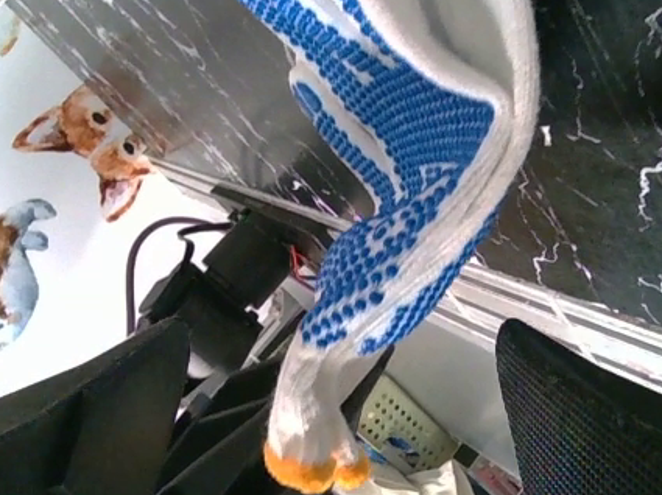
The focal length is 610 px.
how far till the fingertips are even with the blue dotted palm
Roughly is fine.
61 mm
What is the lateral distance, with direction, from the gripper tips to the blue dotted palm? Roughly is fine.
17 mm to the right
